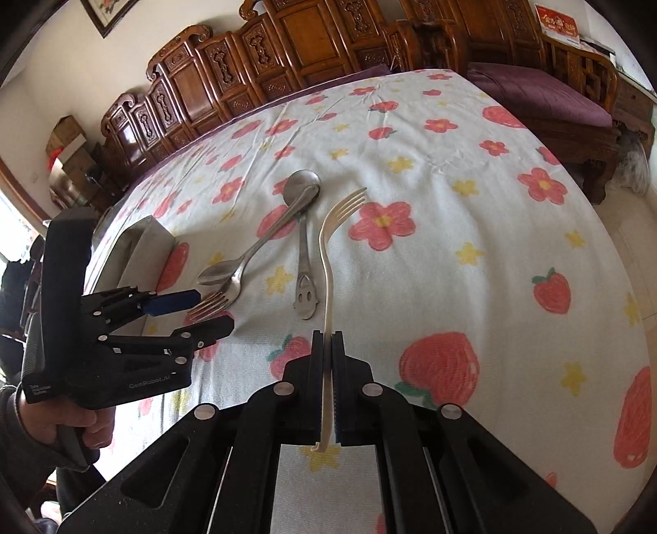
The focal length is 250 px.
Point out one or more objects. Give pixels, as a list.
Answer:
- white plastic fork [328, 291]

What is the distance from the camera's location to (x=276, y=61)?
0.853 metres

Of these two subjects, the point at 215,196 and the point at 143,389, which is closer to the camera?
the point at 143,389

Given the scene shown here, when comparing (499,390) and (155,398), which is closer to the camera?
(499,390)

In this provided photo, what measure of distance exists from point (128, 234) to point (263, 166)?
0.253 meters

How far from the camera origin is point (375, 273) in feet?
0.591

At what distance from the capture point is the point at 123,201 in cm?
71.8

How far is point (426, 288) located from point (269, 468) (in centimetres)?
14.4

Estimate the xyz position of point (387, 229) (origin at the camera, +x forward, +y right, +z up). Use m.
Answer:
(0.197, 0.048, 0.038)

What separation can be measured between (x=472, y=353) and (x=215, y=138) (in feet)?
2.331

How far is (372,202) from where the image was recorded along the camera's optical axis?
219 millimetres

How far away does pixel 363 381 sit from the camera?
8.6 cm

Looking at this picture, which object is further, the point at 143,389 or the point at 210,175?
the point at 210,175

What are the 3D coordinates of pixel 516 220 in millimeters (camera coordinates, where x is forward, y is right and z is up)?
(158, 153, 46)

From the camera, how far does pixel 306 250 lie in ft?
0.705

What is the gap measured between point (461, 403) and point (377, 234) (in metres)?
0.139

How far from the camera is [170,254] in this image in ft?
1.002

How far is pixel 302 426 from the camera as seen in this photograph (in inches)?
2.61
